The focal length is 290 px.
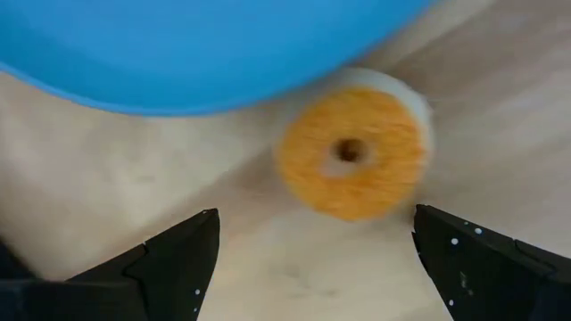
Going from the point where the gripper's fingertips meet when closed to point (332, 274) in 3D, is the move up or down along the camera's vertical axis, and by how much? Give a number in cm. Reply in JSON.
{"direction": "down", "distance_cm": 3.4}

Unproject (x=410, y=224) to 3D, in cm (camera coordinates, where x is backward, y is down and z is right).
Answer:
(-12.0, 2.5, 5.1)

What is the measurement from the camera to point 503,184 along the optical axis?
4.16 inches

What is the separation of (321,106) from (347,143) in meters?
0.016

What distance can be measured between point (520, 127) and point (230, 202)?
11.6 centimetres

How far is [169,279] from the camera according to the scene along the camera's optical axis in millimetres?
70

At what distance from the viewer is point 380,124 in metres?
0.085

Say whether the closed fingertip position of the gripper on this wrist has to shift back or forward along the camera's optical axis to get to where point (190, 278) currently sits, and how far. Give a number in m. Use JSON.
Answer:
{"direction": "back", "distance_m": 0.030}

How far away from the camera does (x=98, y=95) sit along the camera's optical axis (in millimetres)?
98

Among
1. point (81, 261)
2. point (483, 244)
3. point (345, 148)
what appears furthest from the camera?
point (81, 261)

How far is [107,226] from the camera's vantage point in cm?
15.9

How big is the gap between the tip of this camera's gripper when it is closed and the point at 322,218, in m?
0.020

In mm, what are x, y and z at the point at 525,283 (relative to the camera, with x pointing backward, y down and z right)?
(-60, 25, 50)

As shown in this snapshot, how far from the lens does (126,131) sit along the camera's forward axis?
0.133m

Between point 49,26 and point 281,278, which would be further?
point 281,278

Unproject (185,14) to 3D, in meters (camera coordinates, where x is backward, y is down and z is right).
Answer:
(-0.101, -0.053, -0.036)

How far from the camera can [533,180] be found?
103 mm

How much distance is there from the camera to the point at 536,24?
8.6 centimetres

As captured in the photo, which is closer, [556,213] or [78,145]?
[556,213]

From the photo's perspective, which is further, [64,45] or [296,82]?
[64,45]

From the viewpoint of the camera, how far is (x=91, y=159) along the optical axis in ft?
0.471

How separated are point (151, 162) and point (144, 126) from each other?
0.018 meters

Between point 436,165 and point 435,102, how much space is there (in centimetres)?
2.4

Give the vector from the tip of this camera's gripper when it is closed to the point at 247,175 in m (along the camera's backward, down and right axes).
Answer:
(-0.018, -0.014, -0.028)

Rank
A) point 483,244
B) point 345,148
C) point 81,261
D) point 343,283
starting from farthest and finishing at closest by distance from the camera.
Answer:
point 81,261 > point 343,283 > point 345,148 > point 483,244

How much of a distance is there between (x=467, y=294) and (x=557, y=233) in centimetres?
6.2

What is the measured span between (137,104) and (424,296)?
0.143m
